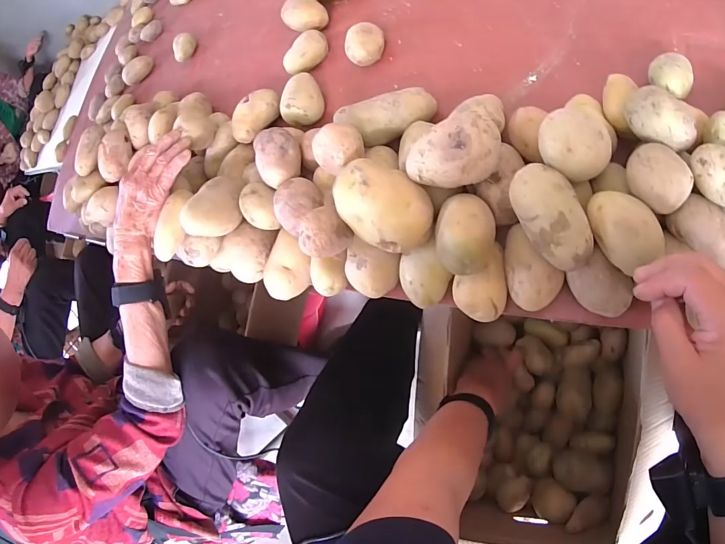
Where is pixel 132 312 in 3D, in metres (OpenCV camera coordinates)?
(-0.279, 0.051, 0.442)

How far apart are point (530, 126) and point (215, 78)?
1.765 ft

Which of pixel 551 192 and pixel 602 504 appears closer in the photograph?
pixel 551 192

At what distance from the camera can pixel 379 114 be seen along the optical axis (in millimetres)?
412

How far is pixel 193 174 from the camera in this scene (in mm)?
534

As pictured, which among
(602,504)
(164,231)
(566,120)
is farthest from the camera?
(602,504)

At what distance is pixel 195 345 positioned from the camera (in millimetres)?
499

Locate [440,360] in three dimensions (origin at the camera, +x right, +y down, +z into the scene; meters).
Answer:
(0.107, 0.126, 0.571)

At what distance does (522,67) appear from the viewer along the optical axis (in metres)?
0.401

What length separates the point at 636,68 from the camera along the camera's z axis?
0.334 m

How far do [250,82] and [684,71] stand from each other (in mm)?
583

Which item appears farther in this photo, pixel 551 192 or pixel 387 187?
pixel 387 187

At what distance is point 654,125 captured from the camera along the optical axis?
25.8 cm

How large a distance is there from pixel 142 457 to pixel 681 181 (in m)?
0.635

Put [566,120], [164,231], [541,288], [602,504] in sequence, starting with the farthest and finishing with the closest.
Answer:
[602,504] > [164,231] > [541,288] > [566,120]

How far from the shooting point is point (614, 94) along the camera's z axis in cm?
30.8

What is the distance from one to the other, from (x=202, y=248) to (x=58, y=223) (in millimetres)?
738

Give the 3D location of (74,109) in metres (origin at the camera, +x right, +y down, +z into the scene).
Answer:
(-0.862, -0.443, 0.922)

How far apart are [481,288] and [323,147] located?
204mm

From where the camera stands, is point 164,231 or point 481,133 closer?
point 481,133

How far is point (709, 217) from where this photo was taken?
9.45 inches

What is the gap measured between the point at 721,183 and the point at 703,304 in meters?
0.124

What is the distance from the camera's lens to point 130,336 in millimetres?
444
